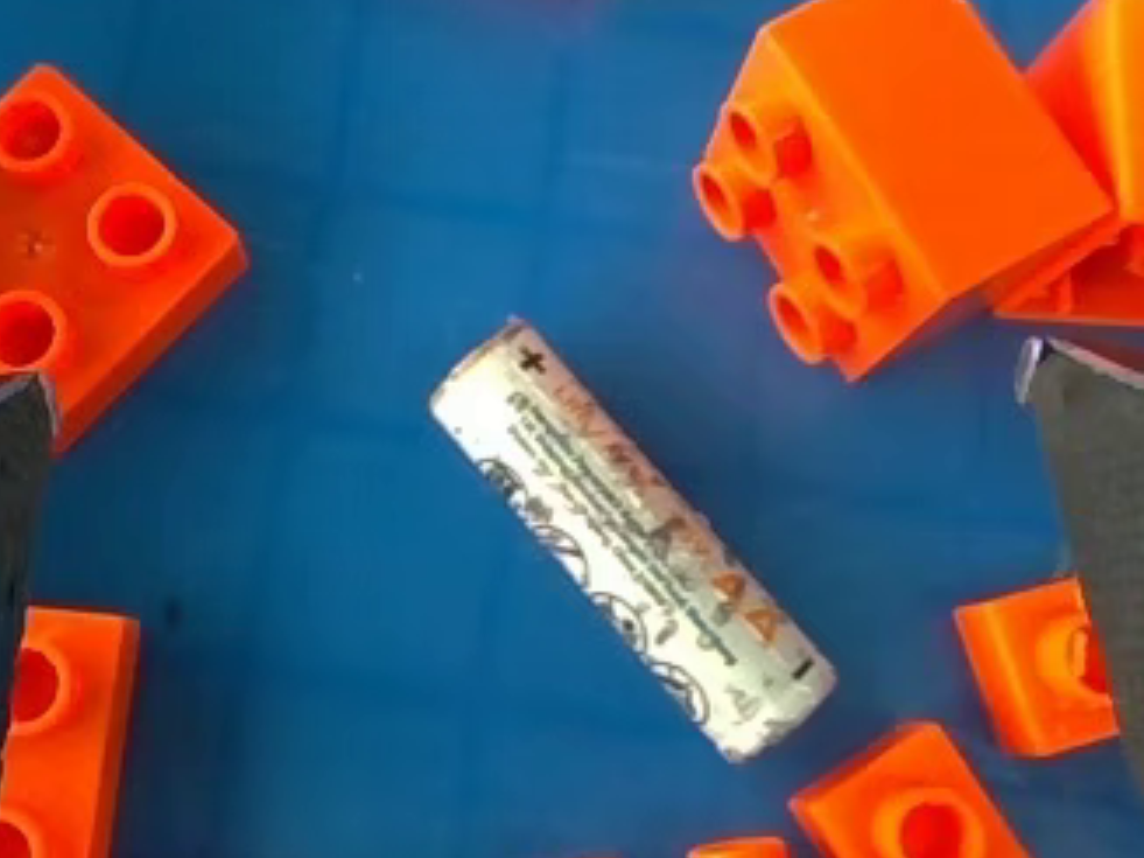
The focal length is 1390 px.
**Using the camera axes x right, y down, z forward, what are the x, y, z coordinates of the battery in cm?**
(3.0, 3.0, 13.0)

